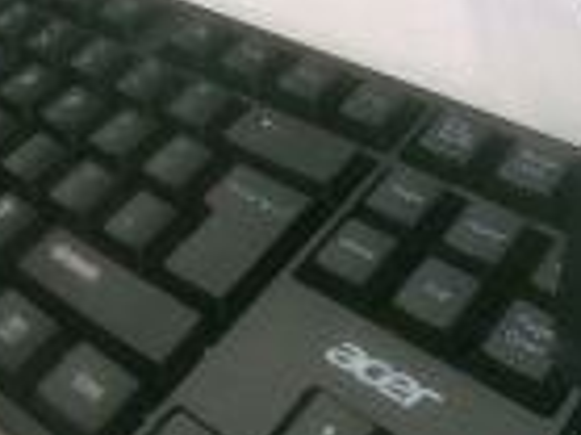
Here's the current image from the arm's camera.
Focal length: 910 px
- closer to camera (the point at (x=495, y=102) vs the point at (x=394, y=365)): point at (x=394, y=365)
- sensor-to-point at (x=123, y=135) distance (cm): 22.7
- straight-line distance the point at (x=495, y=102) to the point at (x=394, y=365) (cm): 10.2
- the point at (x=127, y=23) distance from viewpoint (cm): 25.9
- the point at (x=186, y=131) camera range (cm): 23.0
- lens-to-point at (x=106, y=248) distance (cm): 20.9
